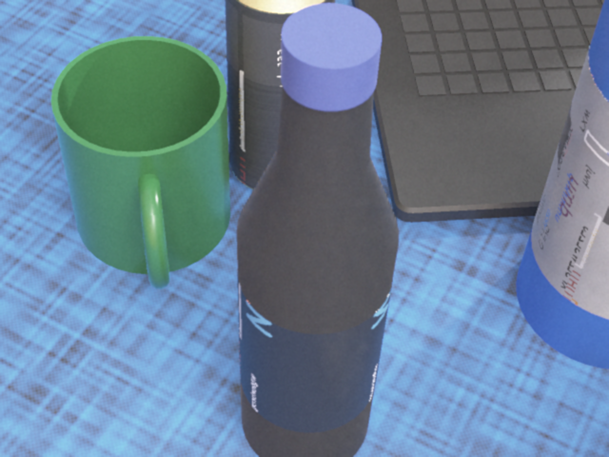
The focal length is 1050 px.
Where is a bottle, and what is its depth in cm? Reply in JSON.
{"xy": [316, 248], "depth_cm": 35.6}
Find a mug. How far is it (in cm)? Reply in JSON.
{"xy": [146, 115], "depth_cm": 56.4}
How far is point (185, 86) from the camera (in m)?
0.541
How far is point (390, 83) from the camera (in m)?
0.622
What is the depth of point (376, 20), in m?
0.658
